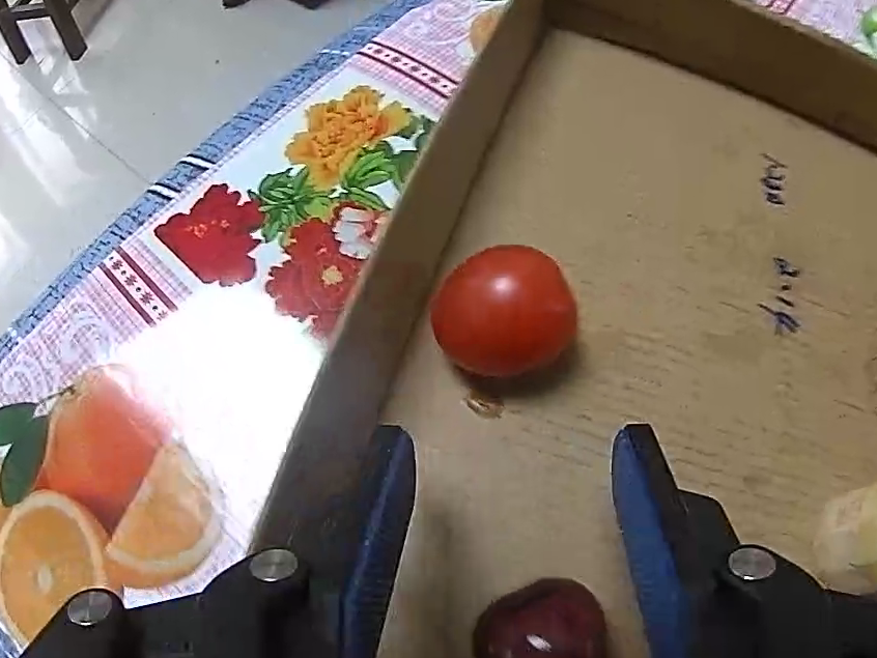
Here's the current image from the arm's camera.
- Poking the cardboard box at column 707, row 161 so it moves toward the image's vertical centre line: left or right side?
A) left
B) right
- B
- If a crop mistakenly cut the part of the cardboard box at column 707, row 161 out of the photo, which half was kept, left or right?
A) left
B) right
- A
